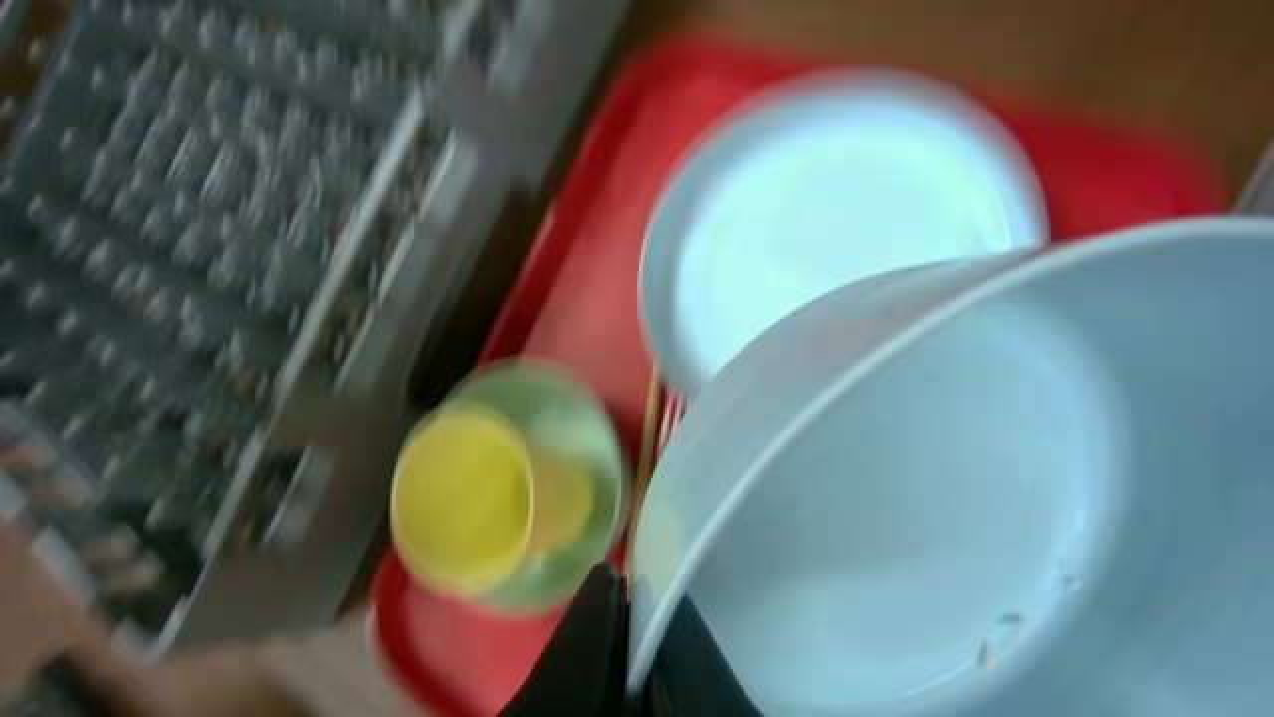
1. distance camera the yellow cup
Estimated at 290 millimetres.
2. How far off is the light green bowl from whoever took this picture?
The depth is 330 millimetres.
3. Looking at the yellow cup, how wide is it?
That'd be about 81 millimetres.
